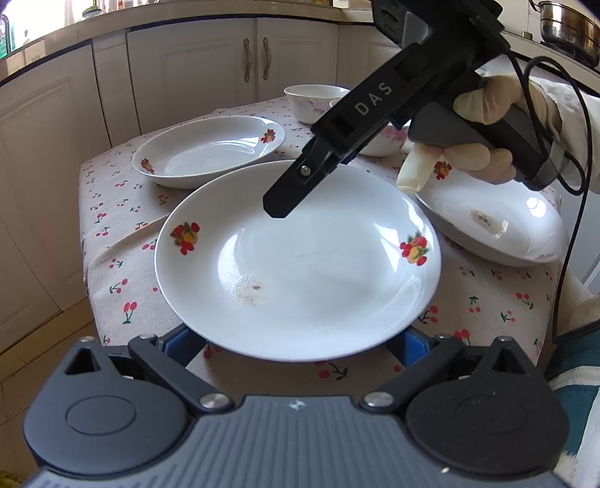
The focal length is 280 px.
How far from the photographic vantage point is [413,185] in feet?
0.56

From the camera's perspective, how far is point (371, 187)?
0.21m

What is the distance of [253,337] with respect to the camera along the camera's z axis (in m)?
0.13

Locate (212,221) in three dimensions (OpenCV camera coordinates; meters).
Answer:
(-0.064, -0.023, 0.202)

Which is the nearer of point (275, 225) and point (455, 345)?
point (455, 345)

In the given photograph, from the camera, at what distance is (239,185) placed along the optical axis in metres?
0.22

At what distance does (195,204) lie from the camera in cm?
19.6

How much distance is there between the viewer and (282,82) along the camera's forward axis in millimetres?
792

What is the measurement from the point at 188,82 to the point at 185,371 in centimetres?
76.2

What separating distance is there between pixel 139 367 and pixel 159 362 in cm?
1.5

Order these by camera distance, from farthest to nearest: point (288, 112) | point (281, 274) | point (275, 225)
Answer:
point (288, 112) > point (275, 225) > point (281, 274)

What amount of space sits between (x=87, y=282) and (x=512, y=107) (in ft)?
1.08

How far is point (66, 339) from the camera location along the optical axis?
2.180 feet

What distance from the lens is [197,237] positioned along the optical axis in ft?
0.61

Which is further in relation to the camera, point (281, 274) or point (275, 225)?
point (275, 225)

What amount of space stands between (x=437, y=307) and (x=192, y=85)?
75.8 centimetres

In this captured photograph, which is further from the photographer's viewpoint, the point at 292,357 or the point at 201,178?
the point at 201,178

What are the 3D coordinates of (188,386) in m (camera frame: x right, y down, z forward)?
(-0.029, 0.036, 0.065)

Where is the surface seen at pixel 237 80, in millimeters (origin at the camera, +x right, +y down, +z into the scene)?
(-174, -502, 692)

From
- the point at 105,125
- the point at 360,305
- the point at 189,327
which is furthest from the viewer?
the point at 105,125

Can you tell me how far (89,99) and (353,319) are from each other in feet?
2.33

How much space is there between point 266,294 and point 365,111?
0.374ft

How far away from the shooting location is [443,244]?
0.20 metres
